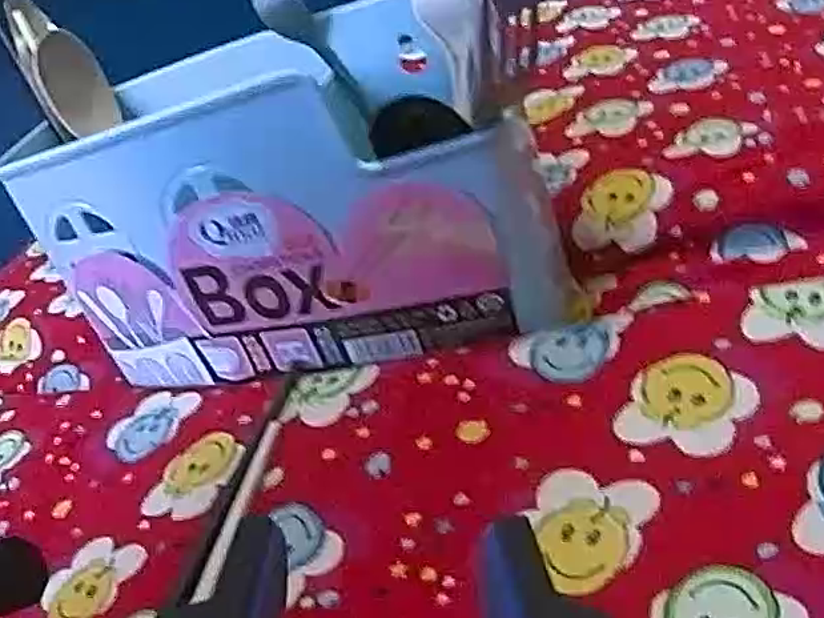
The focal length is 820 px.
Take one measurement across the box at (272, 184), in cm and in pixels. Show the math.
Physical span ≈ 12.7 cm
Edge pixels: (242, 39), (312, 368)
Span in the image = √((312 − 242)² + (368 − 39)²) = 336 px
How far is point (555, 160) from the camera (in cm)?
34.0
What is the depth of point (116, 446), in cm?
30.5
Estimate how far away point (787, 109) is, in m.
0.305
